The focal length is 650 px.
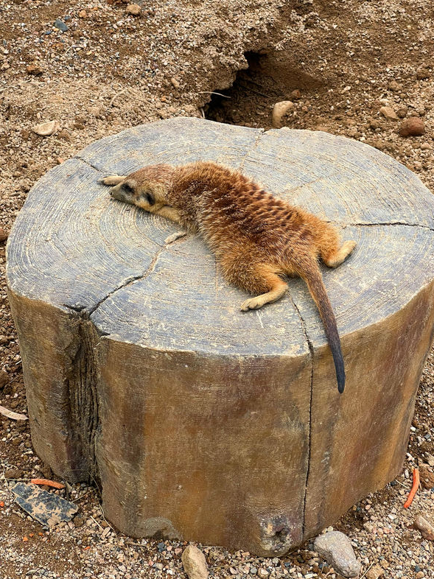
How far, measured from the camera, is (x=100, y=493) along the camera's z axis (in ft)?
8.90

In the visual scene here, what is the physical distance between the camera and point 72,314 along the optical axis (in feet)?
7.21

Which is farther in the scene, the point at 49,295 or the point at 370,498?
the point at 370,498

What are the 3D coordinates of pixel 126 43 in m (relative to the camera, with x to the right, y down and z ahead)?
(-0.68, -1.84, 4.85)

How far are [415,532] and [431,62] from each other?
3.73 metres

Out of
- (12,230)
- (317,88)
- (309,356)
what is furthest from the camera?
(317,88)

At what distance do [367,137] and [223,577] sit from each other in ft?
10.9

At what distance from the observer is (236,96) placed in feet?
16.9

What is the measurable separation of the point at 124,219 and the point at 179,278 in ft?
1.50

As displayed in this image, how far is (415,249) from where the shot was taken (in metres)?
2.45

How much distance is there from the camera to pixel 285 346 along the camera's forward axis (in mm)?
2059

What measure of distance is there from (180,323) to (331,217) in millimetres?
864

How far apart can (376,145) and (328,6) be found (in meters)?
1.48

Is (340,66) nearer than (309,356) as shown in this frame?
No

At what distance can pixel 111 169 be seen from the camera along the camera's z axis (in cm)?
287

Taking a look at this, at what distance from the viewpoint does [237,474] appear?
2.30m

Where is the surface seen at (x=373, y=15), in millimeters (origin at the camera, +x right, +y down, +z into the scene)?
(1267, -2220, 5242)

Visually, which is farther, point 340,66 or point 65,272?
point 340,66

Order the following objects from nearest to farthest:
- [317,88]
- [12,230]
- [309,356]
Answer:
1. [309,356]
2. [12,230]
3. [317,88]

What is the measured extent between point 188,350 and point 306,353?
1.23 feet

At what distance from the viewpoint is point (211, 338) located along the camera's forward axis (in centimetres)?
207

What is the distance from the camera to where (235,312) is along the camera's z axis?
2.16 metres

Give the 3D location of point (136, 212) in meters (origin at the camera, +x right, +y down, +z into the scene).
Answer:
(-0.33, -0.32, 2.65)
